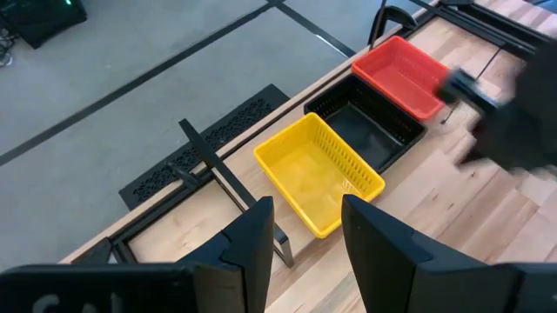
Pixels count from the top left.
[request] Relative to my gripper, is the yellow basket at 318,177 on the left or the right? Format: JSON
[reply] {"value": "right"}
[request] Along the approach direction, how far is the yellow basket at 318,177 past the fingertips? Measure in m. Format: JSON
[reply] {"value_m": 0.314}
